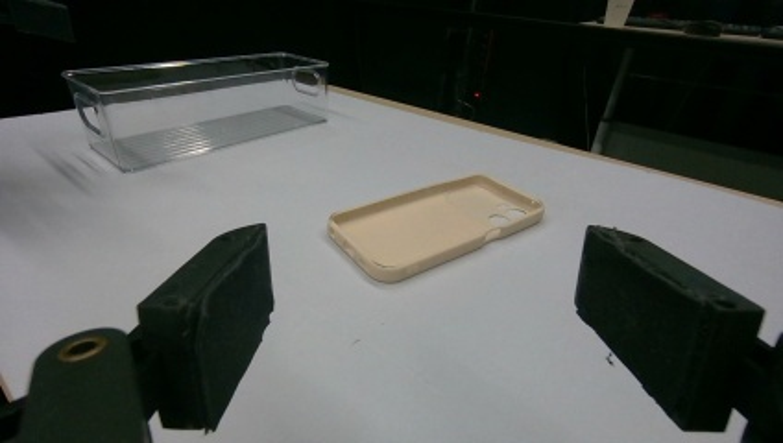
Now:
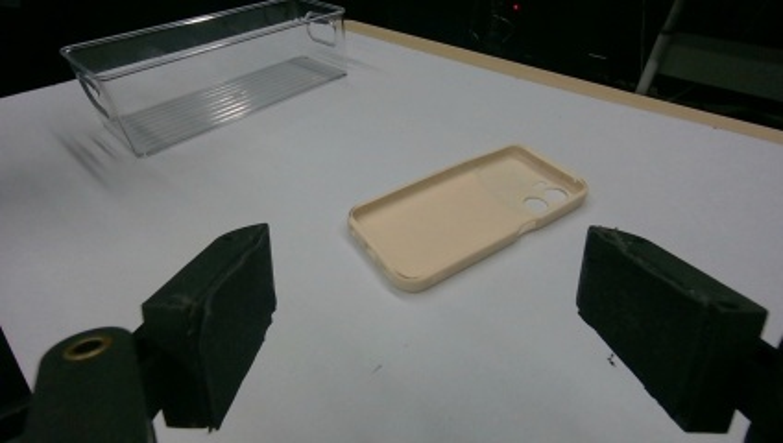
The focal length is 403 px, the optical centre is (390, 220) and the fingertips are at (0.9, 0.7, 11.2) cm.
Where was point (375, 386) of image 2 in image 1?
[354, 356]
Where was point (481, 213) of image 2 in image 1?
[450, 224]
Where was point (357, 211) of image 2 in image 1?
[337, 217]
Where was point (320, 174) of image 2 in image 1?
[300, 191]
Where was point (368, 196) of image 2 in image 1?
[347, 206]
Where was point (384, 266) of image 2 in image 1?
[363, 259]
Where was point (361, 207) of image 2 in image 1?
[341, 214]
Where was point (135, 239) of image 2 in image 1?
[116, 237]
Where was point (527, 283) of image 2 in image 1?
[494, 278]
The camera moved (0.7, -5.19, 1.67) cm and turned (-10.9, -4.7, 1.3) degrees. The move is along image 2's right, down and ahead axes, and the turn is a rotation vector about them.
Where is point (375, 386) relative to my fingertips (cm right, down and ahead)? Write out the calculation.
In image 1: (354, 356)
Lens distortion: small
Corrected for the turn = (354, 356) rotated by (10.9, 4.7, -1.3) degrees = (390, 275)
Parallax in y = 275 − 386 = -111 px
Pixels from centre = 275 − 220 = 55 px
Depth = (focal length × move down − pixels from centre × move ahead) / parallax = (403 × (-5.19) − 55 × 1.67) / (-111) = (-2091.57 − 91.85) / (-111) = -2183.42 / (-111) = 19.7 cm
Right of the camera = (x − centre x) × depth / focal length = (375 − 390) × 19.7 / 403 = -0.7 cm
Down from the camera = (y − centre y) × depth / focal length = (386 − 220) × 19.7 / 403 = 8.1 cm
From the fingertips = (right, down, depth) − fingertips = (-0.7, 8.1, 19.7) − (0.9, 0.7, 11.2) = (-1.6, 7.4, 8.5) cm
Is that point where the fingertips would close? no
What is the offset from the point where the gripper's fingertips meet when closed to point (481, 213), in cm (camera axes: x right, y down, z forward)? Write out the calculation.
In image 1: (450, 224)
Lens distortion: small
Corrected for the turn = (450, 224) rotated by (10.9, 4.7, -1.3) degrees = (485, 144)
Parallax in y = 144 − 213 = -69 px
Pixels from centre = 144 − 220 = -76 px
Depth = (focal length × move down − pixels from centre × move ahead) / parallax = (403 × (-5.19) − (-76) × 1.67) / (-69) = (-2091.57 − (-126.92)) / (-69) = -1964.65 / (-69) = 28.5 cm
Right of the camera = (x − centre x) × depth / focal length = (481 − 390) × 28.5 / 403 = 6.4 cm
Down from the camera = (y − centre y) × depth / focal length = (213 − 220) × 28.5 / 403 = -0.5 cm
From the fingertips = (right, down, depth) − fingertips = (6.4, -0.5, 28.5) − (0.9, 0.7, 11.2) = (5.5, -1.2, 17.3) cm
Is that point where the fingertips would close? no
